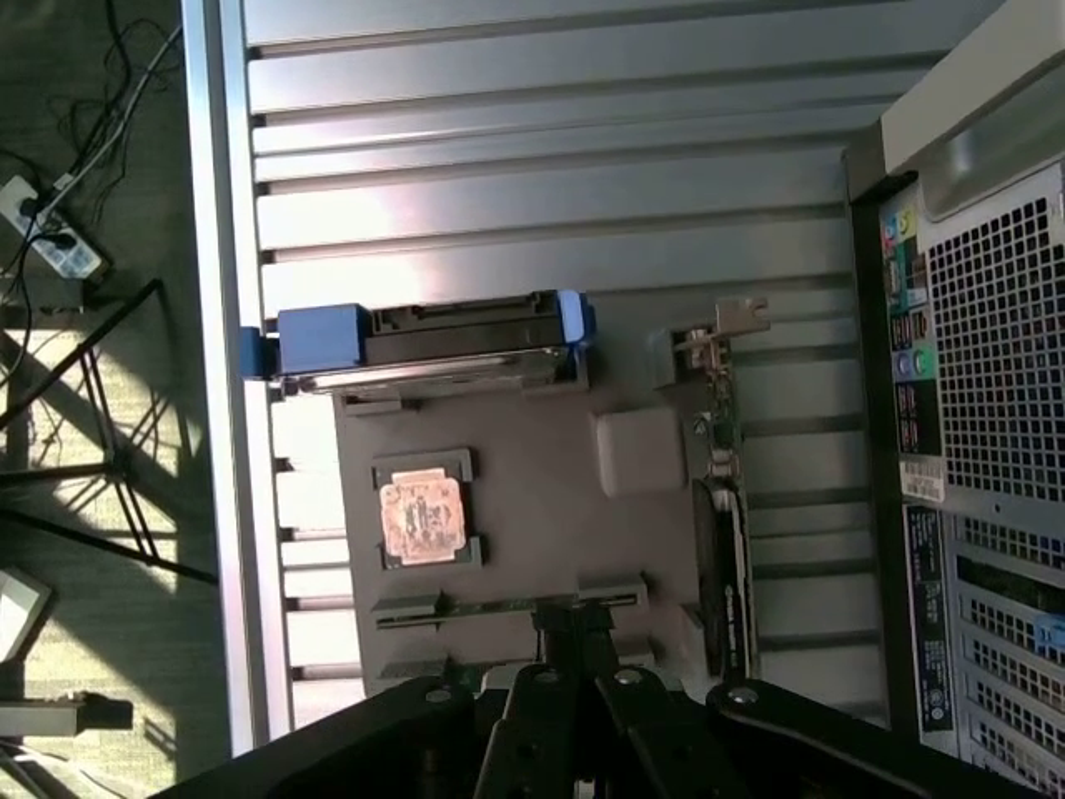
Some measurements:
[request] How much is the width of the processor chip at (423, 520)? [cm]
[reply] 4.3 cm
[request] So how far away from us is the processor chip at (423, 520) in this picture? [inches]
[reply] 13.7 in
